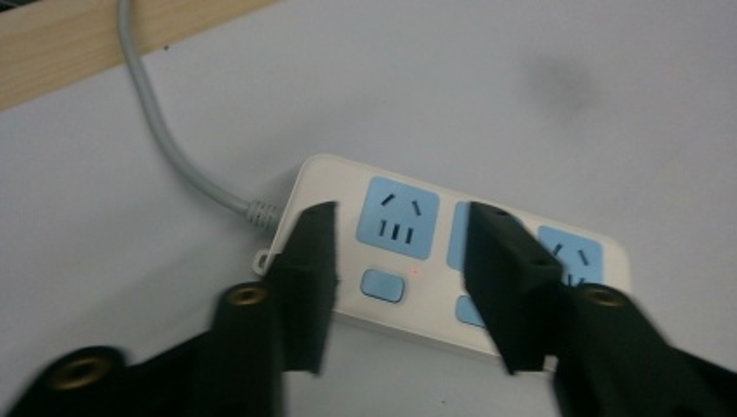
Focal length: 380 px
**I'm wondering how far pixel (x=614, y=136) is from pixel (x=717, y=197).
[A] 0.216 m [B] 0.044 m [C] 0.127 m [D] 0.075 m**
[D]

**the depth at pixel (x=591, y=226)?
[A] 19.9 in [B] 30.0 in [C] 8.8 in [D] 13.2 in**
[C]

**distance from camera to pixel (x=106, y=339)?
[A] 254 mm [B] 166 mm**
[B]

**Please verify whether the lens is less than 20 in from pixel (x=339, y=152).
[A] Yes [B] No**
[A]

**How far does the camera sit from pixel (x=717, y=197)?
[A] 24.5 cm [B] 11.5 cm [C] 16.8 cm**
[A]

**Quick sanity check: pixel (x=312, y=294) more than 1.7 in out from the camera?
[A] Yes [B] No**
[A]

